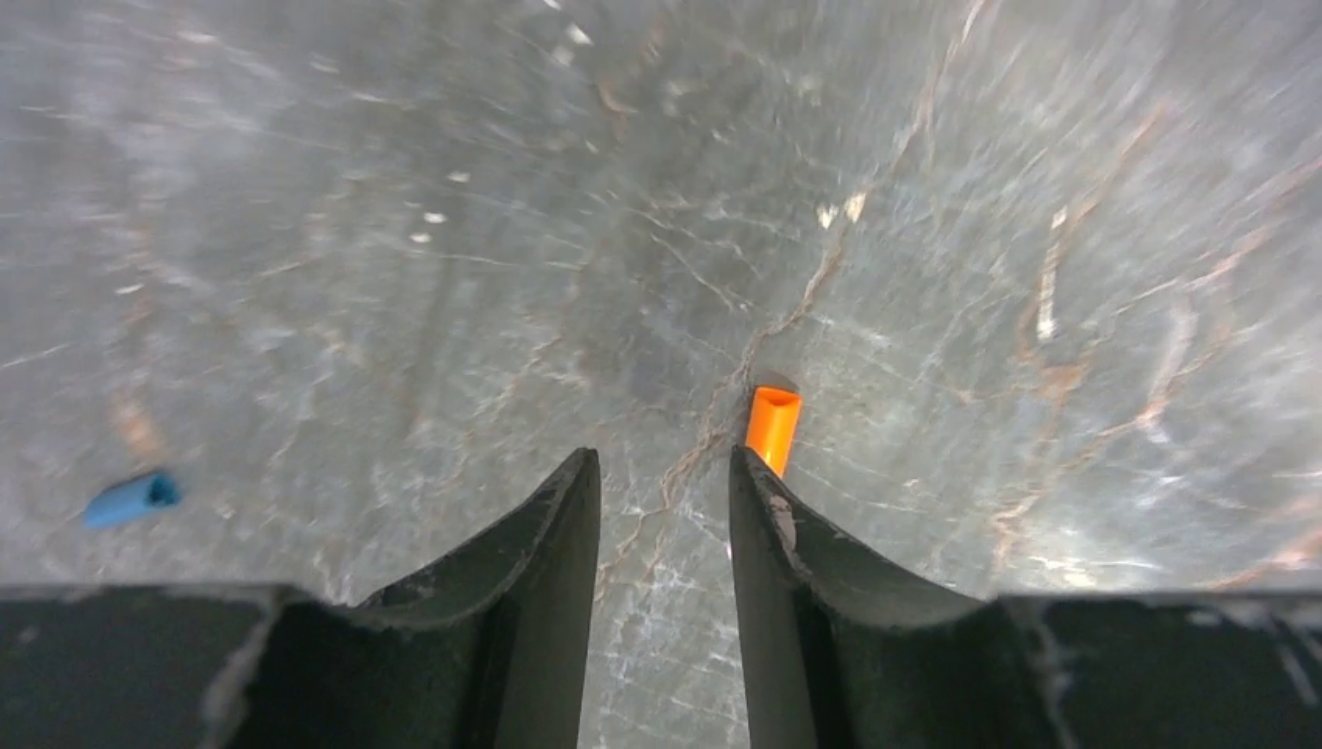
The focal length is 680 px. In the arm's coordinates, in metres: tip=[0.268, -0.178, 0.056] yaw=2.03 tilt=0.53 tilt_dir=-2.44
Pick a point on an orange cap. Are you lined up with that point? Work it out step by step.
Orange cap: pixel (778, 404)
Spot straight below the gripper: (686, 382)
Offset right in the picture ≈ 0.026 m
Offset up in the picture ≈ -0.003 m
Picture right, in the arm's axes = (cos(yaw), sin(yaw)) = (cos(2.03), sin(2.03)) = (-0.443, 0.896)
Picture up, in the arm's axes = (-sin(yaw), cos(yaw)) = (-0.896, -0.443)
Move = offset right · picture right + offset up · picture up = 0.026 · (-0.443, 0.896) + (-0.003) · (-0.896, -0.443) = (-0.009, 0.025) m
Goal = tip + move = (0.268, -0.178) + (-0.009, 0.025) = (0.259, -0.153) m
Length of the move = √((-0.009)² + 0.025²) = 0.027 m
Lined up (within 0.02 m)? 0.027 ≥ 0.02, so no
